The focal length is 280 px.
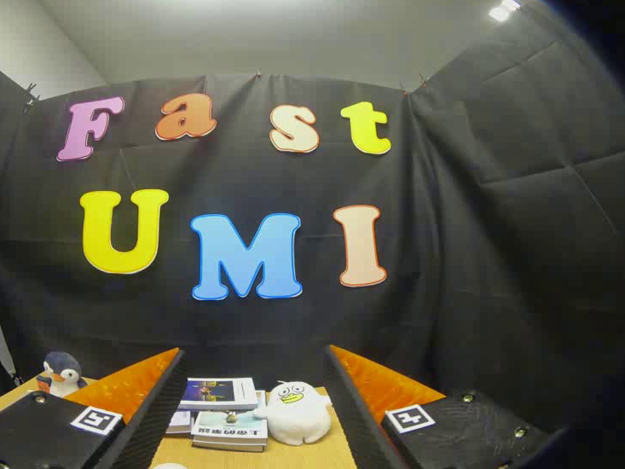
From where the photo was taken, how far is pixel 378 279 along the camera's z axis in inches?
37.75

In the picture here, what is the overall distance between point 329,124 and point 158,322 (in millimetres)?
1046

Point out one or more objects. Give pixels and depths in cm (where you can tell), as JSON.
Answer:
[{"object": "small plush penguin", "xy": [61, 373], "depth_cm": 38.3}, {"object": "white plush duck", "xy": [298, 413], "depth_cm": 49.2}, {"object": "smaller lamp", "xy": [501, 9]}]

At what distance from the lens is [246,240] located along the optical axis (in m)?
0.895

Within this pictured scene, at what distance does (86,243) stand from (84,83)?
2661 millimetres

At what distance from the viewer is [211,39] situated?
1867mm

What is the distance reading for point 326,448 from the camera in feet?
1.516

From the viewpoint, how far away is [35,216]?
2.307 ft

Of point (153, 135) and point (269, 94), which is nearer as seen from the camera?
point (153, 135)

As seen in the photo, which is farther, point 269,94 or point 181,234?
point 269,94

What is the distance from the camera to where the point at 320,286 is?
922mm

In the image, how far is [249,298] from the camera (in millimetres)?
874

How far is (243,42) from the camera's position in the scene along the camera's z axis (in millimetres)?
1936

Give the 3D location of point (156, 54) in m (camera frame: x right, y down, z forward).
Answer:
(-1.433, -2.151, 1.930)

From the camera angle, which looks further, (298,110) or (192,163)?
(298,110)

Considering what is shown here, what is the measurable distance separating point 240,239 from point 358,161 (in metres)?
0.544

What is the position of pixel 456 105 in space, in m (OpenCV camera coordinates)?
(0.572, -0.547, 0.848)

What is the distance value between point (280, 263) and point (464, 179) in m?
0.718
